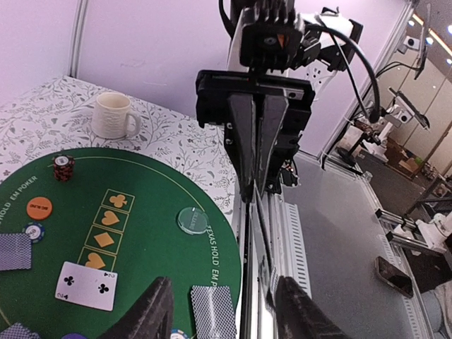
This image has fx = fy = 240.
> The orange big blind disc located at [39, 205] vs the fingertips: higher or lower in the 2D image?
higher
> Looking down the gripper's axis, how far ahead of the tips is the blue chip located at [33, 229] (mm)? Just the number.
157
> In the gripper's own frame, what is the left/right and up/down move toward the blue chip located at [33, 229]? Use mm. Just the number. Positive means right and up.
[-305, -131]
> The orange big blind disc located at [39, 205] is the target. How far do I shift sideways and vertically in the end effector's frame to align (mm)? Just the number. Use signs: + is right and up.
[-319, -116]
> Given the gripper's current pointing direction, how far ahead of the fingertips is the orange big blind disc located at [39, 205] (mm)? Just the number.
205
